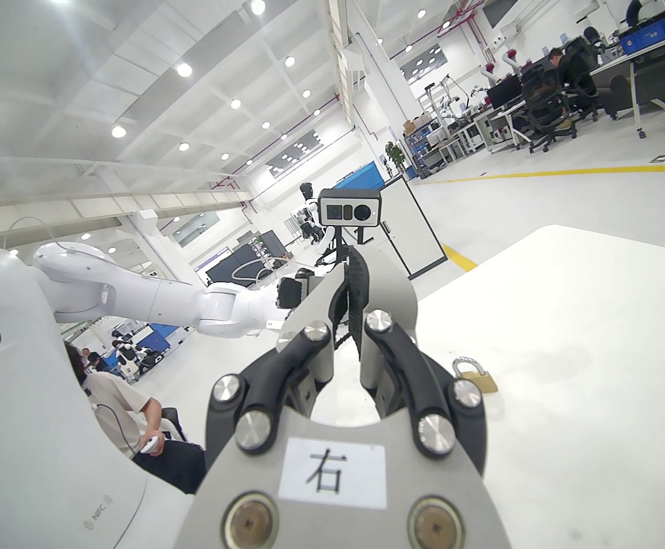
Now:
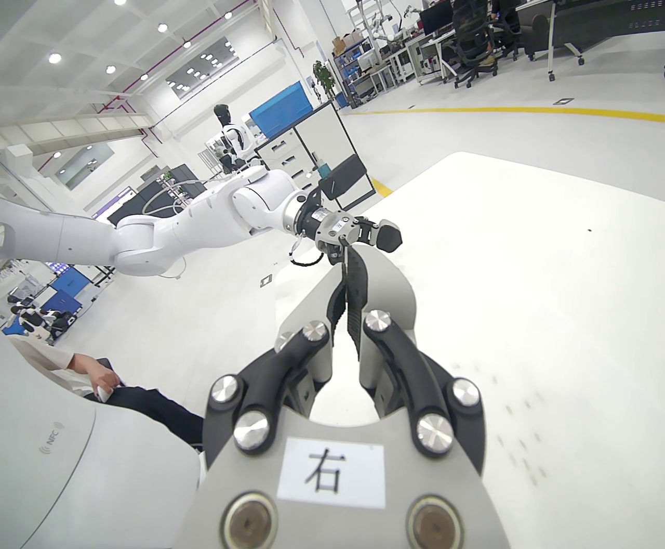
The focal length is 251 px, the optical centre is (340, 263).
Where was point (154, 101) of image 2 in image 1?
[255, 180]
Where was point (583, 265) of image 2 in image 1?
out of view
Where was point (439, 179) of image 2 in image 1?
[529, 254]
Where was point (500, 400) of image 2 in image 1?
out of view
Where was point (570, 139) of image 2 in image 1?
out of view
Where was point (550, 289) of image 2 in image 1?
out of view
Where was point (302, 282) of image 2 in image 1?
hidden
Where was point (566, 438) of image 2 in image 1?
out of view
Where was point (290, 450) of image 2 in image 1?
on the gripper
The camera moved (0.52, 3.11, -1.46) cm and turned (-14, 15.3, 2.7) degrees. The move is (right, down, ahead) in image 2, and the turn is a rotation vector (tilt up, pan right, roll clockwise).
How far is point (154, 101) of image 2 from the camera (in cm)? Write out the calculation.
Match in image 1: (255, 180)
Lens distortion: too large to triangulate
Estimated depth ≈ 539.8 cm
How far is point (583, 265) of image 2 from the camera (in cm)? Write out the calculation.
Match in image 1: out of view, so can't triangulate
Estimated depth ≈ 28.6 cm
